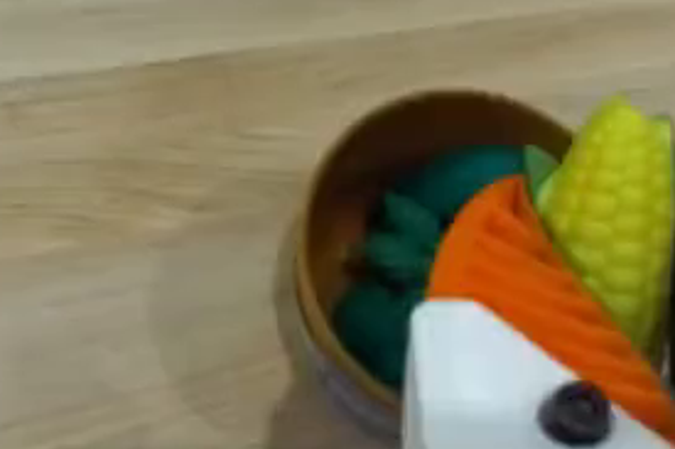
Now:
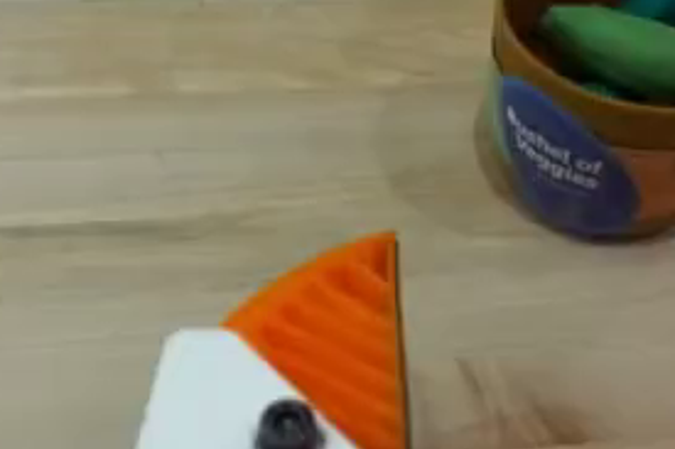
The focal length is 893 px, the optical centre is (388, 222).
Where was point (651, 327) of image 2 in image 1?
out of view
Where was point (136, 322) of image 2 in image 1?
out of view
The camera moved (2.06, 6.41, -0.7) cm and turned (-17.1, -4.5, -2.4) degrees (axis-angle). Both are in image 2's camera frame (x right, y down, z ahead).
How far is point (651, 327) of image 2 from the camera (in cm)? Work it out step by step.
Same point in image 1: out of view, so can't triangulate
Depth: about 41.6 cm
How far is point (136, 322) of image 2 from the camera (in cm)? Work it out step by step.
Same point in image 1: out of view, so can't triangulate
Depth: about 38.0 cm
